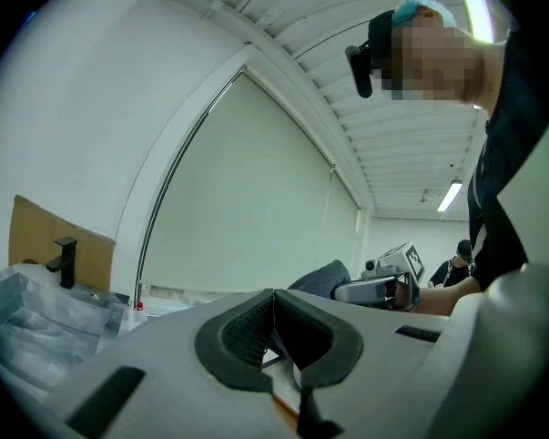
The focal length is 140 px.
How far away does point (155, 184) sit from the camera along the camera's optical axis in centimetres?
45.5

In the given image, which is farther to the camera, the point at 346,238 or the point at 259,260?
the point at 346,238

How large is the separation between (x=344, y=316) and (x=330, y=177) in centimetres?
225.8

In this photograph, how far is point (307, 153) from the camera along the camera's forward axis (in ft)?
5.262

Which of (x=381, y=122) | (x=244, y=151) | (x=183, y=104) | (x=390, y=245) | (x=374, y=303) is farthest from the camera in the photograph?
(x=390, y=245)

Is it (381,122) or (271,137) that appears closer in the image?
(271,137)

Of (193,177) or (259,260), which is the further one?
(259,260)

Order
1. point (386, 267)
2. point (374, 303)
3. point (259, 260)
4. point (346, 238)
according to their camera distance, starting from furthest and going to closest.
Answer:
point (346, 238), point (259, 260), point (386, 267), point (374, 303)

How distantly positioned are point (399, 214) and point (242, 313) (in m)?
4.717

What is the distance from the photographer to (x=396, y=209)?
322.8 centimetres

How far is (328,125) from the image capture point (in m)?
1.534

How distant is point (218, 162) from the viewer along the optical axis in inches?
34.29

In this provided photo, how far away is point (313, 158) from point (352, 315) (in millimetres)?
1917

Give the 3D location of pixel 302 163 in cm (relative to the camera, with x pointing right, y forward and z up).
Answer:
(33.2, 153.8, 65.8)

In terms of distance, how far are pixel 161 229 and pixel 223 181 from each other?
19.51 inches

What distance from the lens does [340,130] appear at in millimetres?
1691

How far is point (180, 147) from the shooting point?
686 mm

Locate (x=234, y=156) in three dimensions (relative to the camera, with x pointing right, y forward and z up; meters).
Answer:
(-0.296, 0.949, 0.472)

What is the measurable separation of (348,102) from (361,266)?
327.7cm

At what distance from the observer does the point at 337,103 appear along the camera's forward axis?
1357mm

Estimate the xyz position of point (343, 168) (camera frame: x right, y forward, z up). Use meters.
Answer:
(1.182, 2.141, 0.881)

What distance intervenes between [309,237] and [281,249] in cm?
48.5

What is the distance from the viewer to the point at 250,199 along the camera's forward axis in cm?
105.7
